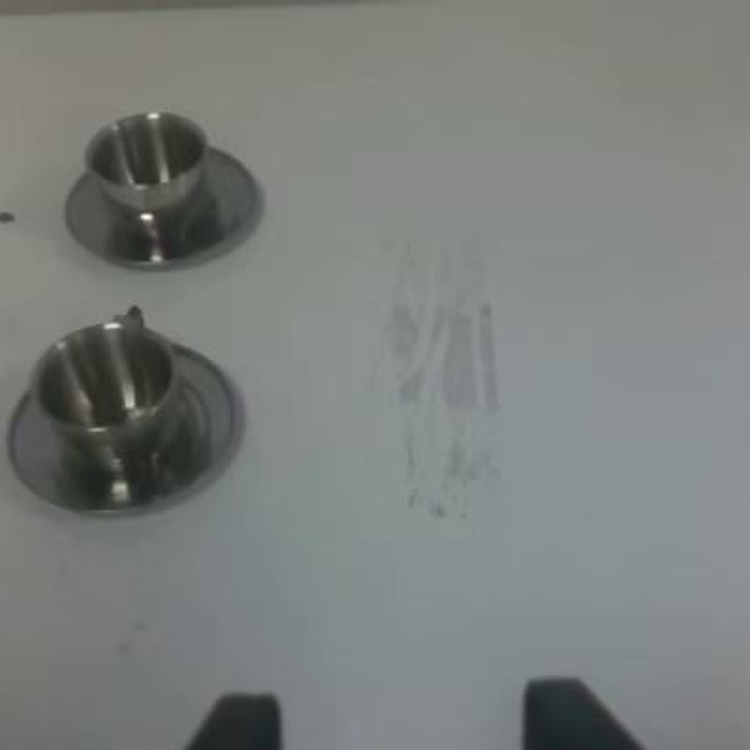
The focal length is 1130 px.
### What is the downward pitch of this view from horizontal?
46°

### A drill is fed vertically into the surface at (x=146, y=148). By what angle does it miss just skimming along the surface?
35°

